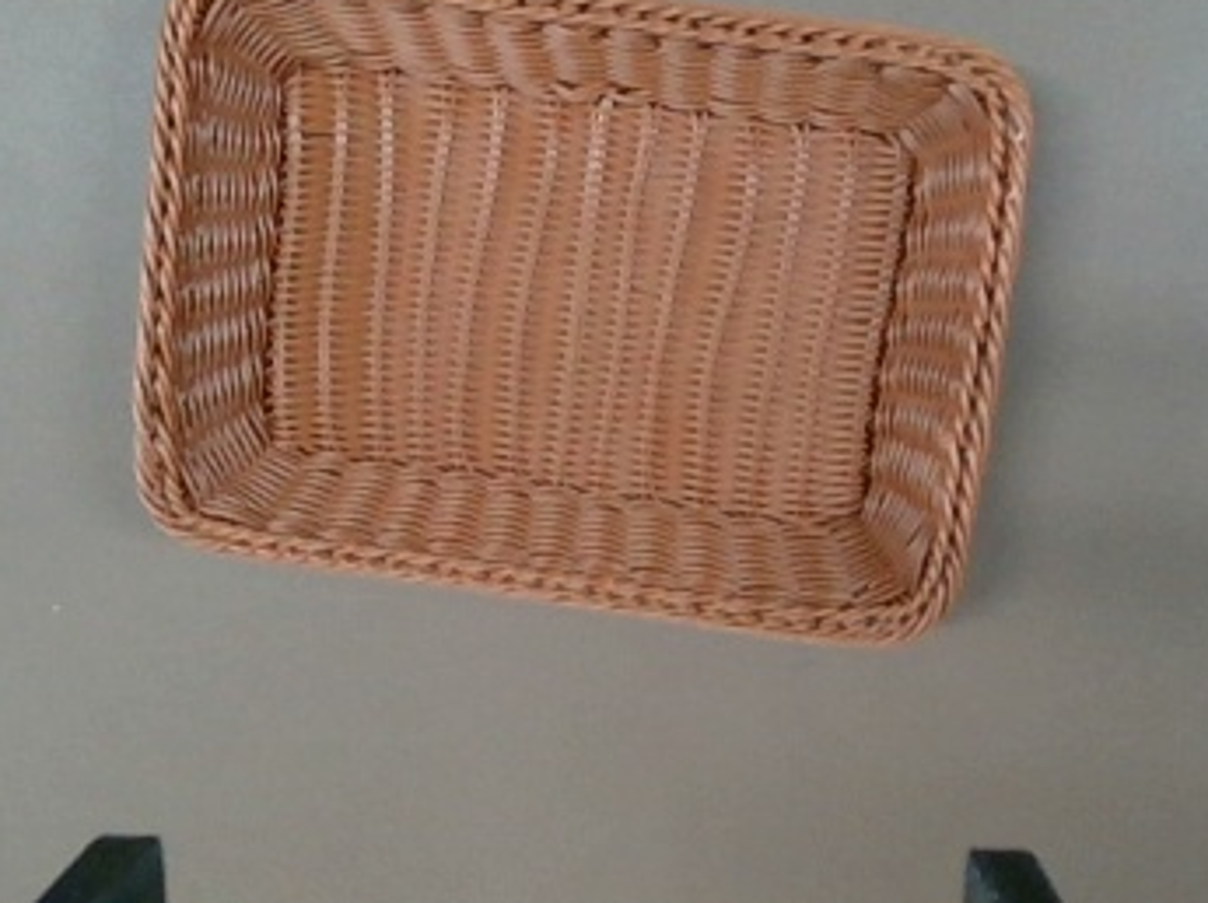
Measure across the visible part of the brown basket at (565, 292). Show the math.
Real size ~ 34.3 cm
Edge pixels: (150, 236), (1000, 353)
Size in the image = sqrt((1000 - 150)**2 + (353 - 236)**2) = 858 px
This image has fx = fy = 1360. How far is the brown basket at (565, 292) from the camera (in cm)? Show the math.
Depth = focal length * real size / size in the image = 1360 * 34.3 / 858 = 54.4 cm
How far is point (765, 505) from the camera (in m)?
0.611
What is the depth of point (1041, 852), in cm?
62.8
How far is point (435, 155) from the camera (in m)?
0.592
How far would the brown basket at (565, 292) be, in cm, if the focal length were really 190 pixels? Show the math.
Depth = focal length * real size / size in the image = 190 * 34.3 / 858 = 7.6 cm
